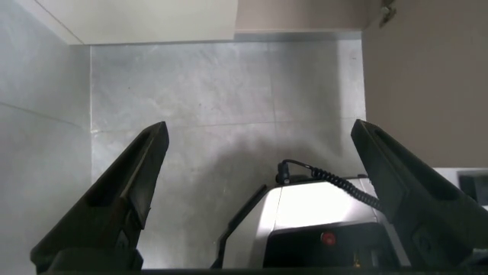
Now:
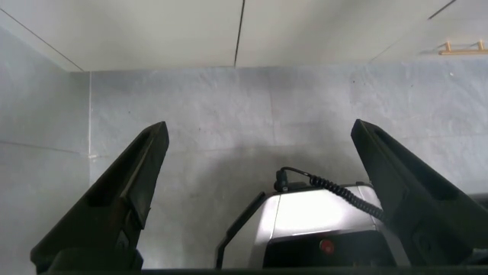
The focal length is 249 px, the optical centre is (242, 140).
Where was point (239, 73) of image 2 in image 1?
[239, 49]
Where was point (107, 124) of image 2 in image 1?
[107, 99]
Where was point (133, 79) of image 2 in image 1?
[133, 55]
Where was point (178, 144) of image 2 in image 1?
[178, 120]
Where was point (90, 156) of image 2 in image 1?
[92, 131]
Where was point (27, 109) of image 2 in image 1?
[28, 76]
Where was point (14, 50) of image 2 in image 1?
[14, 15]
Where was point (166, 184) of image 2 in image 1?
[167, 159]
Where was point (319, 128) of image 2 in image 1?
[319, 104]
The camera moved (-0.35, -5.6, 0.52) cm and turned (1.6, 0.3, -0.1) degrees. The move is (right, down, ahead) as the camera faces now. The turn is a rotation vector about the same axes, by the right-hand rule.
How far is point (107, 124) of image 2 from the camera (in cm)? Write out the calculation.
Same point in image 1: (107, 99)
Lens distortion: small
Without the rotation = (107, 99) rotated by (-1.6, -0.3, 0.1) degrees = (106, 106)
Disparity in y = 106 - 124 = -18 px
Pixels from centre = 106 - 140 = -34 px
Depth = (focal length · move down - pixels from centre · move ahead) / disparity = (249 · (-5.6) - (-34) · 0.52) / (-18) = (-1394.4 - (-17.68)) / (-18) = -1376.72 / (-18) = 76.5 cm
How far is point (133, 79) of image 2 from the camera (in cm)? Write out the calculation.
Same point in image 1: (133, 55)
Lens distortion: small
Without the rotation = (133, 55) rotated by (-1.6, -0.3, 0.1) degrees = (133, 62)
Disparity in y = 62 - 79 = -17 px
Pixels from centre = 62 - 140 = -78 px
Depth = (focal length · move down - pixels from centre · move ahead) / disparity = (249 · (-5.6) - (-78) · 0.52) / (-17) = (-1394.4 - (-40.56)) / (-17) = -1353.84 / (-17) = 79.6 cm
